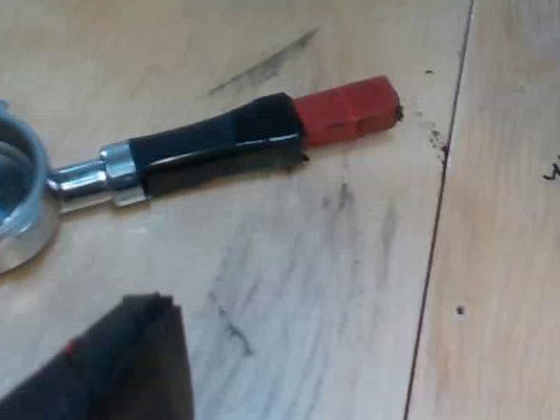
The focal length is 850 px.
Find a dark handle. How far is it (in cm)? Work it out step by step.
Pixel: (259, 135)
Endpoints: (138, 172), (301, 125)
Span in the image = sqrt((301 - 138)**2 + (172 - 125)**2) = 170 px
True span ~ 7.0 cm
Distance from the camera = focal length * true span / span in the image = 850 * 7.0 / 170 = 35.0 cm
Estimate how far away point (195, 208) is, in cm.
36.9
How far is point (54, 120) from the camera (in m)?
0.38
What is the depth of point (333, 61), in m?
0.43
